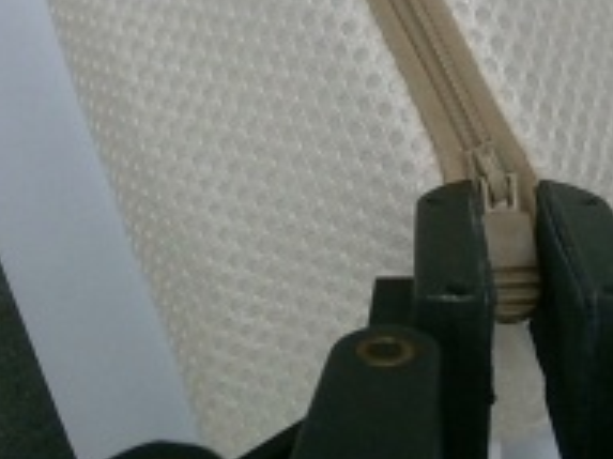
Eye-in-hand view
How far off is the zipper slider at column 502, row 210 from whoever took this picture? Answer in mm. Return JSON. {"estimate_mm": 95}
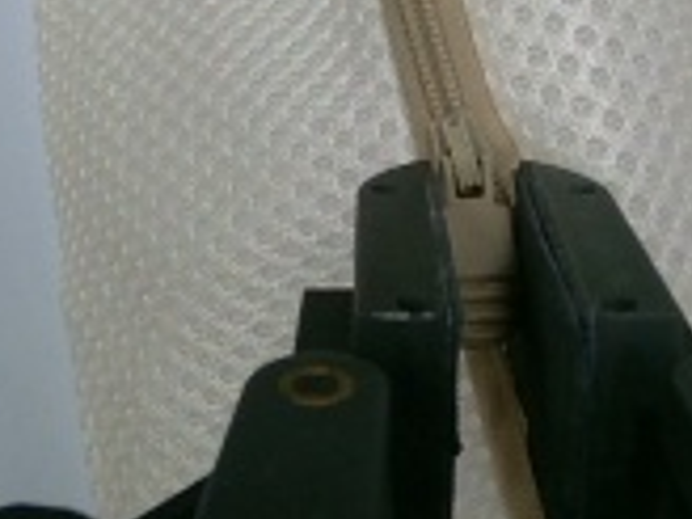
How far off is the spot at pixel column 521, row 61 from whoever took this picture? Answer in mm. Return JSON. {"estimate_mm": 110}
